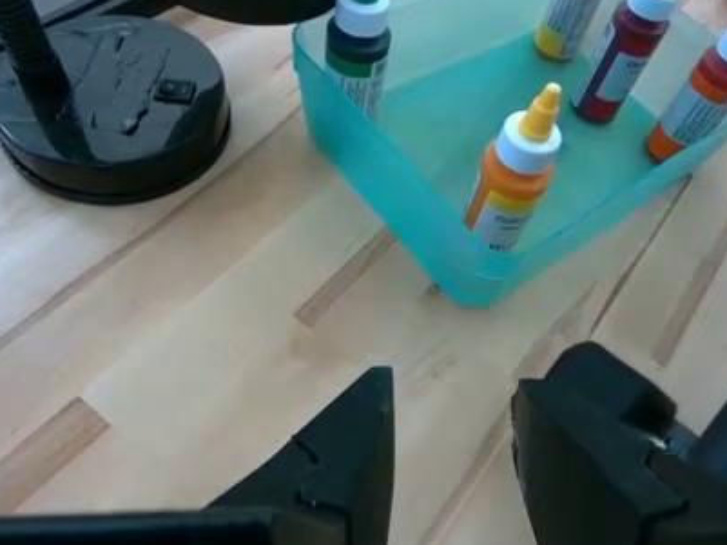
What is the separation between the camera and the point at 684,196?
38.4 cm

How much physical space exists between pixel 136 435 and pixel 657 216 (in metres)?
0.330

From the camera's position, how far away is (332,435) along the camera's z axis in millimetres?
76

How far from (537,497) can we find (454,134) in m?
0.330

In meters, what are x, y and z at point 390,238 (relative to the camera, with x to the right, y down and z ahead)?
(0.017, -0.020, 0.341)

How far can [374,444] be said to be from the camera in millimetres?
74

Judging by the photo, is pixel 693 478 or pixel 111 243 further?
pixel 111 243

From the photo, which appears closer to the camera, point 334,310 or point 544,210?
point 334,310

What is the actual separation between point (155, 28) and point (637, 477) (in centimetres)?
38.6

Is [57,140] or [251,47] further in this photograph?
[251,47]

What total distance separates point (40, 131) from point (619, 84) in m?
0.345

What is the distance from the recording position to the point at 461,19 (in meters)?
0.401

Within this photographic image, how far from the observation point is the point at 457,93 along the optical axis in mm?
411

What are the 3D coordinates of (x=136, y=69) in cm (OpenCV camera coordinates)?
(-13.0, -11.7, 35.2)

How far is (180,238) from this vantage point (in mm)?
328

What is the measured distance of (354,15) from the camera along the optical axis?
0.298m

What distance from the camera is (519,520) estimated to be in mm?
263
